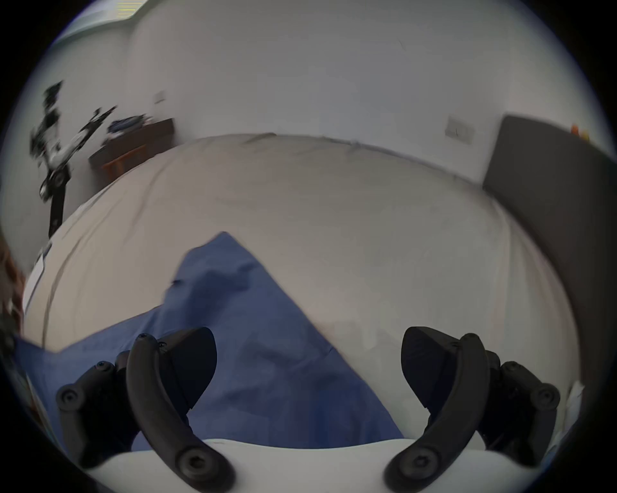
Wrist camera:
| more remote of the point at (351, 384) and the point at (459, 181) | The point at (459, 181). |
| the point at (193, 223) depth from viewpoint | 29 cm. |
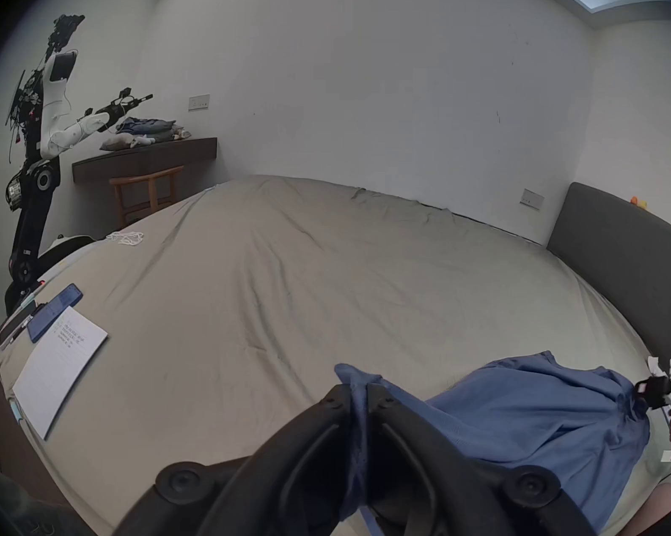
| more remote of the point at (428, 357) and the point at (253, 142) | The point at (253, 142). |
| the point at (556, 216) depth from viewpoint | 111 cm. |
